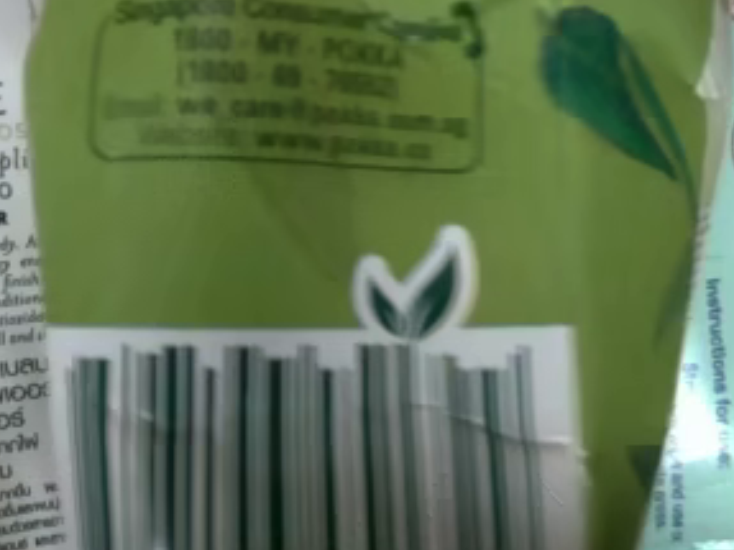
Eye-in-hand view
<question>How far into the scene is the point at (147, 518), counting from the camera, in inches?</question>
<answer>2.4 in.</answer>
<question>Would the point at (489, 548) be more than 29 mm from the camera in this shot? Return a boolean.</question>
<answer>True</answer>
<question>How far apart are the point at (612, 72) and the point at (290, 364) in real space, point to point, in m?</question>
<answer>0.038 m.</answer>
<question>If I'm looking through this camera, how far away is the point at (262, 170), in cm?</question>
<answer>6.4 cm.</answer>
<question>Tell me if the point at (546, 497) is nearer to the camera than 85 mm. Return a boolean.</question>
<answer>True</answer>
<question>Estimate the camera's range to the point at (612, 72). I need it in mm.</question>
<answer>74 mm.</answer>
